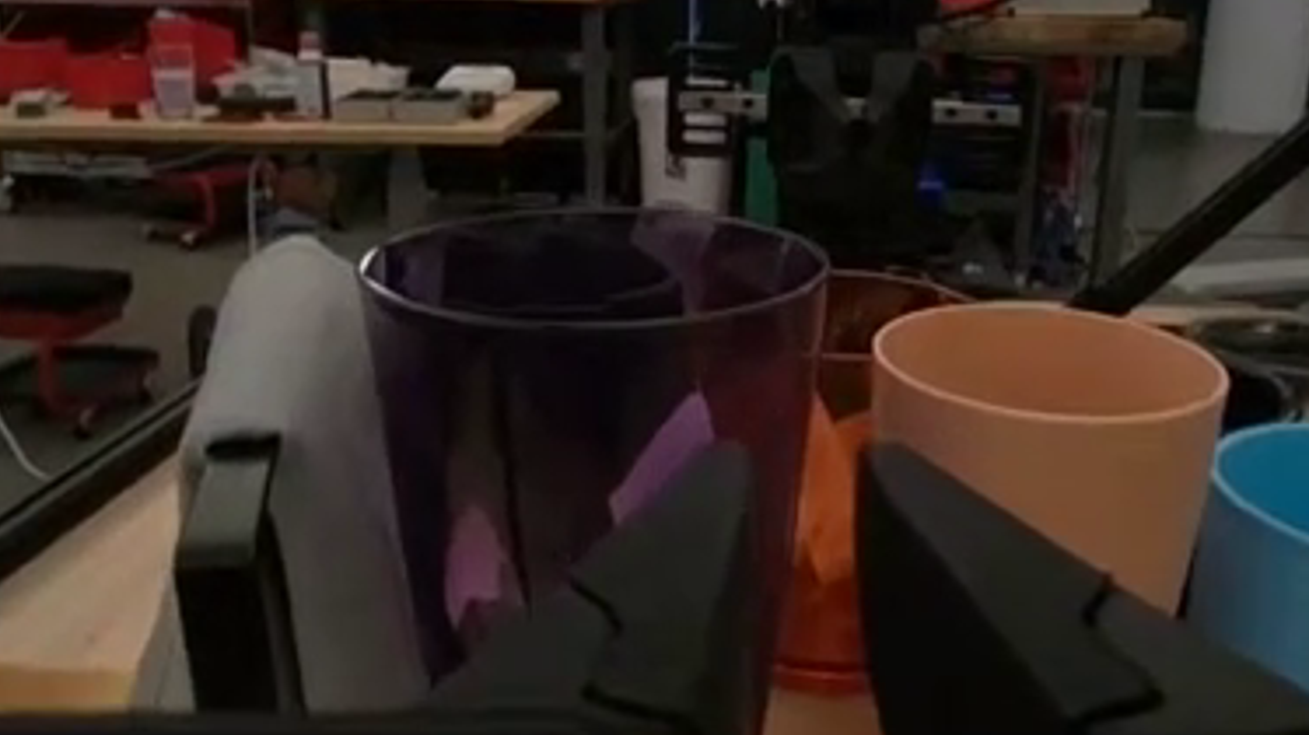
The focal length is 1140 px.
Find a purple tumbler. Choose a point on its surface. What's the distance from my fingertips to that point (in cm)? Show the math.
Where the fingertips would meet: pixel (823, 507), depth ≈ 11.0 cm
Purple tumbler: pixel (589, 334), depth ≈ 17.7 cm
Forward = object depth − fingertip depth = 17.7 − 11.0 = 6.7 cm
Right of the fingertips ≈ -3.0 cm
Down from the fingertips ≈ -1.5 cm
Distance = √(forward² + right² + down²) = √(6.7² + (-3.0)² + (-1.5)²) = 7.5 cm
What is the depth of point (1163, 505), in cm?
22.8
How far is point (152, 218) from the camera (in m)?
4.408
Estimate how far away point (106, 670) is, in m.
0.423
